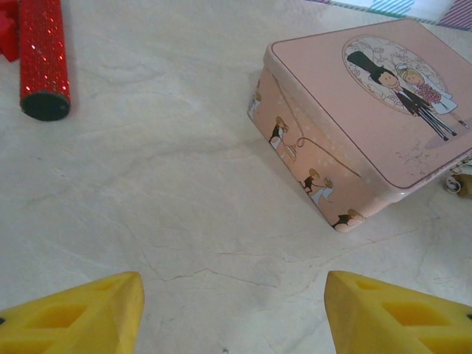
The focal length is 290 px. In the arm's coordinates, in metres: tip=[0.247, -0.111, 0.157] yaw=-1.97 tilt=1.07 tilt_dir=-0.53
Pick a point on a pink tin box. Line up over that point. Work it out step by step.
Pink tin box: at (363, 108)
Spot straight below the gripper: (188, 335)
Offset right in the picture ≈ 0.126 m
Offset up in the picture ≈ 0.164 m
Picture right, in the arm's axes = (cos(yaw), sin(yaw)) = (cos(-1.97), sin(-1.97)) = (-0.389, -0.921)
Picture up, in the arm's axes = (-sin(yaw), cos(yaw)) = (0.921, -0.389)
Move = offset right × picture right + offset up × picture up = 0.126 × (-0.389, -0.921) + 0.164 × (0.921, -0.389) = (0.102, -0.180) m
Goal = tip + move = (0.247, -0.111) + (0.102, -0.180) = (0.349, -0.291) m
Distance to move = √(0.102² + (-0.180)²) = 0.207 m
Lined up before the move (within 0.02 m)? 0.207 ≥ 0.02, so no
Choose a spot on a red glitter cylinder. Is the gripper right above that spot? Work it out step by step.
Red glitter cylinder: at (45, 94)
Spot straight below the gripper: (188, 335)
Offset right in the picture ≈ -0.142 m
Offset up in the picture ≈ 0.177 m
Picture right, in the arm's axes = (cos(yaw), sin(yaw)) = (cos(-1.97), sin(-1.97)) = (-0.389, -0.921)
Picture up, in the arm's axes = (-sin(yaw), cos(yaw)) = (0.921, -0.389)
Move = offset right × picture right + offset up × picture up = -0.142 × (-0.389, -0.921) + 0.177 × (0.921, -0.389) = (0.218, 0.062) m
Goal = tip + move = (0.247, -0.111) + (0.218, 0.062) = (0.465, -0.049) m
Distance to move = √(0.218² + 0.062²) = 0.227 m
Lined up (within 0.02 m)? 0.227 ≥ 0.02, so no
